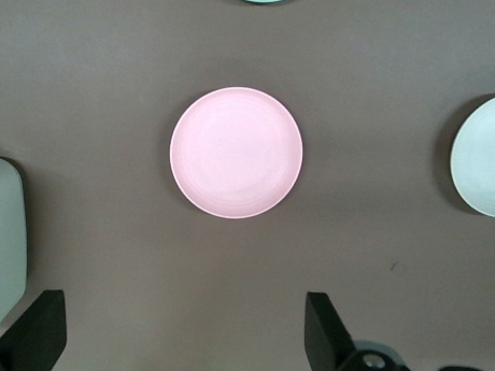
Query: What's the range from the camera to the pink plate? (in cm)
Result: That's 64.5 centimetres.
Query: I need the width of the pink plate. (in cm)
Result: About 19.9 centimetres.
